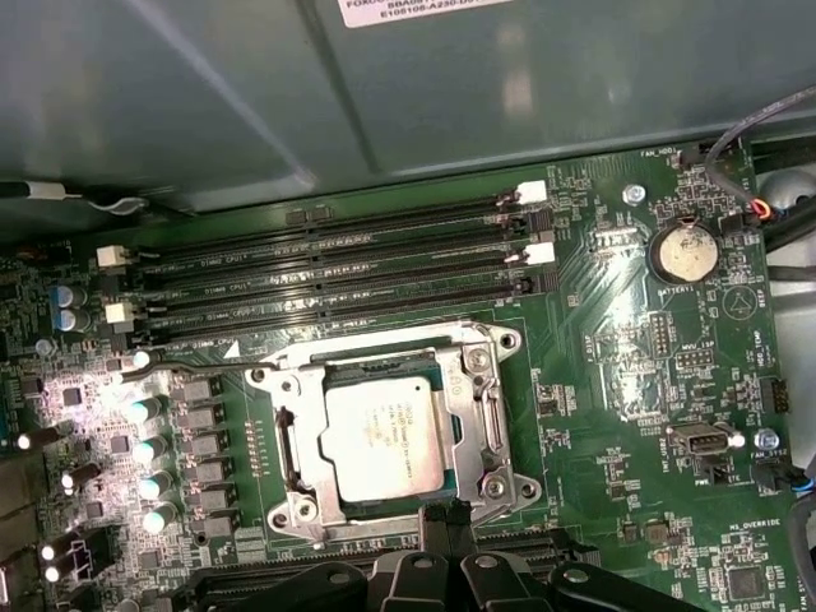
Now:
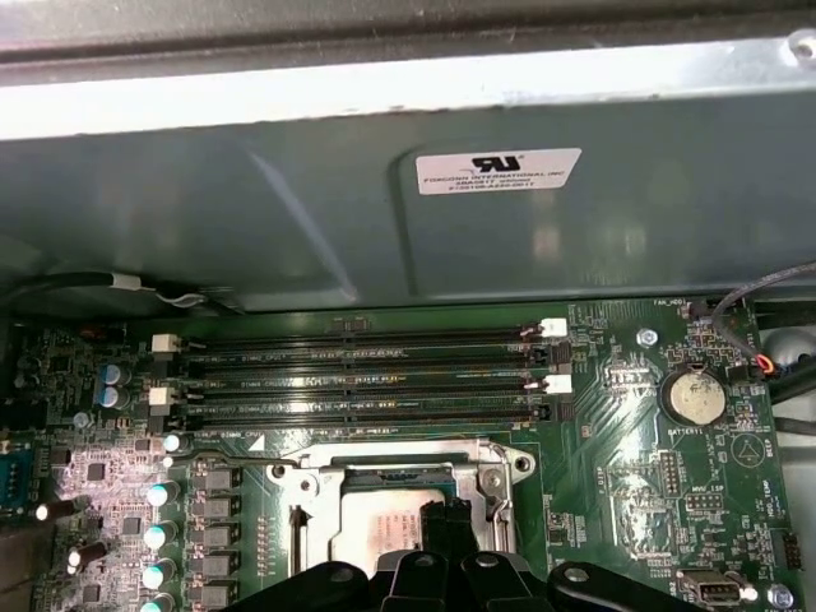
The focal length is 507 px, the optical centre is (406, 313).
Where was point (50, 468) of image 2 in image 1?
[24, 398]
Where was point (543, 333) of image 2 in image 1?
[521, 200]
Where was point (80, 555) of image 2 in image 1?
[73, 477]
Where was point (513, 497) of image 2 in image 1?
[500, 375]
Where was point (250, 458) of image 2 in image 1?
[226, 365]
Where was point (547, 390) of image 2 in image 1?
[529, 262]
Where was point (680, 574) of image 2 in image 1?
[669, 430]
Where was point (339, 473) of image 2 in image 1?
[320, 370]
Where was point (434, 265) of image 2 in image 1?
[388, 131]
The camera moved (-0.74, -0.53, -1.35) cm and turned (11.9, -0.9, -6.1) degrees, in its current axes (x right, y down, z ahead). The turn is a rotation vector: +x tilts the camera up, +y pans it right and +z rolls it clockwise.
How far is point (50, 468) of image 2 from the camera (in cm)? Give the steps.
Match in image 1: (24, 398)
Lens distortion: small
Without the rotation = (24, 398) rotated by (-11.9, 0.9, 6.1) degrees = (5, 466)
Parallax in x = 5 - 50 = -45 px
Pixels from centre = 5 - 406 = -401 px
Depth = (focal length * move right - pixels from centre * move ahead) / parallax = (507 * (-0.74) - (-401) * (-1.35)) / (-45) = (-375.18 - 541.35) / (-45) = -916.53 / (-45) = 20.4 cm
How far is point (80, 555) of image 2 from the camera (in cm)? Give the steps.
Match in image 1: (73, 477)
Lens distortion: small
Without the rotation = (73, 477) rotated by (-11.9, 0.9, 6.1) degrees = (33, 560)
Parallax in x = 33 - 80 = -47 px
Pixels from centre = 33 - 406 = -373 px
Depth = (focal length * move right - pixels from centre * move ahead) / parallax = (507 * (-0.74) - (-373) * (-1.35)) / (-47) = (-375.18 - 503.55) / (-47) = -878.73 / (-47) = 18.7 cm
